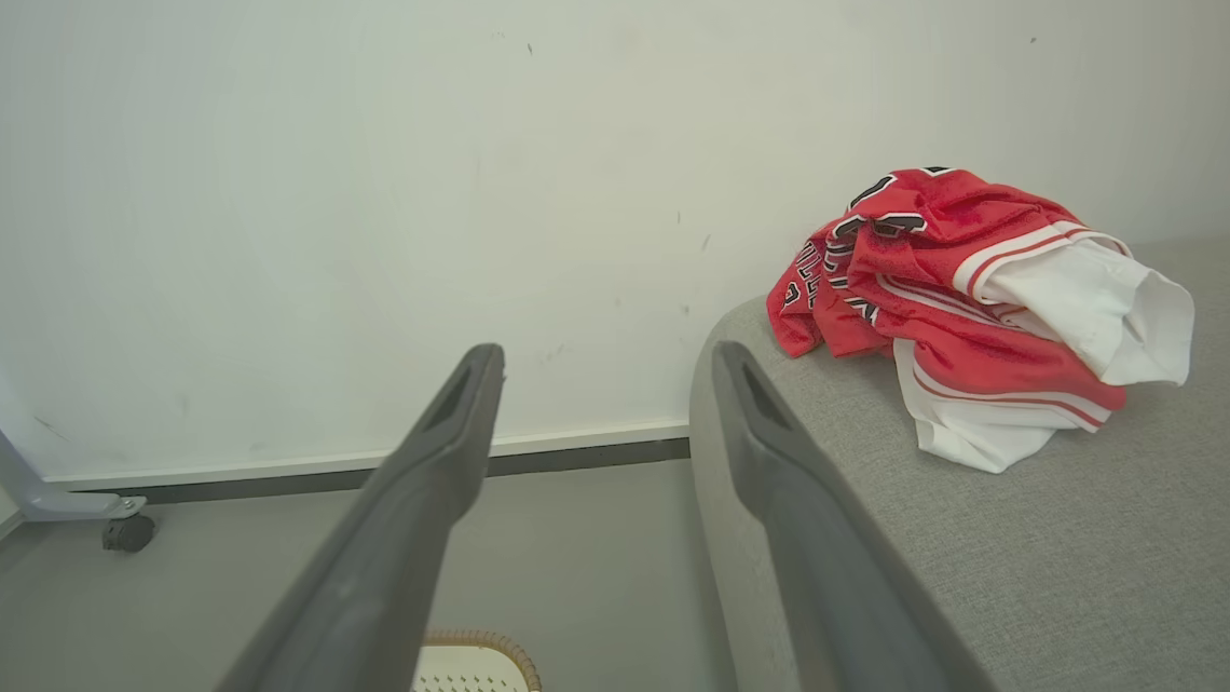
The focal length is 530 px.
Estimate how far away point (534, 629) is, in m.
0.62
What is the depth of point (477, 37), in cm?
57.1
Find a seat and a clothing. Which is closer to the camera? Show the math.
Seat: at (1069, 542), depth ≈ 24.5 cm
Clothing: at (961, 283), depth ≈ 30.8 cm
Depths: 24.5 < 30.8
Answer: seat
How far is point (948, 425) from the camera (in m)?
0.31
